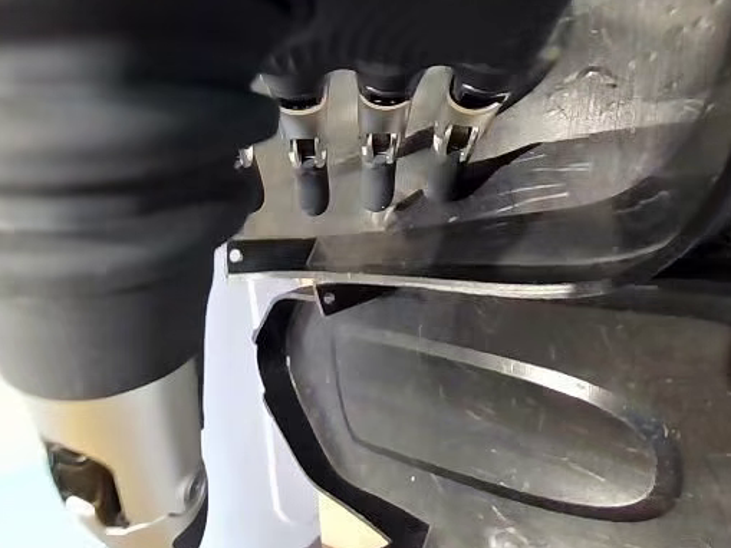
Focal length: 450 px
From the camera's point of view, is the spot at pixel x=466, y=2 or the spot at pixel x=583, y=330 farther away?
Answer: spot at pixel x=583, y=330
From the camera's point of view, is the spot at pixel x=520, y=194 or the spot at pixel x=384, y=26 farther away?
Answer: spot at pixel x=520, y=194
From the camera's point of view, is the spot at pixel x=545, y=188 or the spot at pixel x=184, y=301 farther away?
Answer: spot at pixel x=545, y=188
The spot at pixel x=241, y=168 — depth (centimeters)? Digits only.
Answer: 7.2
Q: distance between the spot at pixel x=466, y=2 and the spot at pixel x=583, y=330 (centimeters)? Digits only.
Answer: 14.4
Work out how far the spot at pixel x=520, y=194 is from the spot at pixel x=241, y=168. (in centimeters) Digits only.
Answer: 13.1
